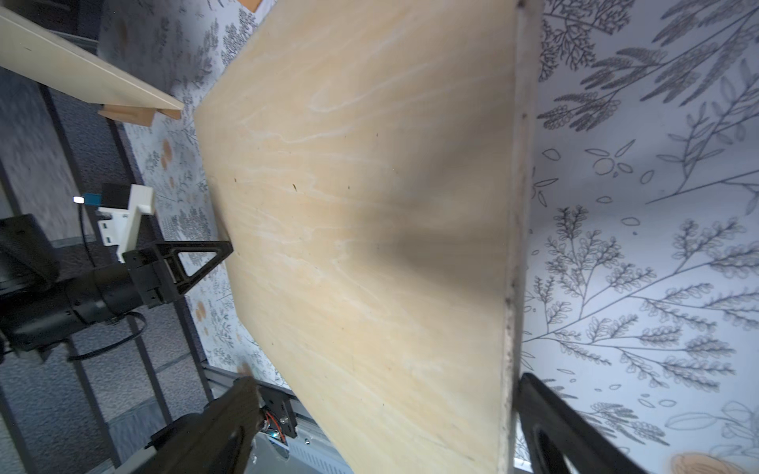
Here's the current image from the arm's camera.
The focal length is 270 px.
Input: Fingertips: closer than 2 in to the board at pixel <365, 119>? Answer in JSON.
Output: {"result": false}
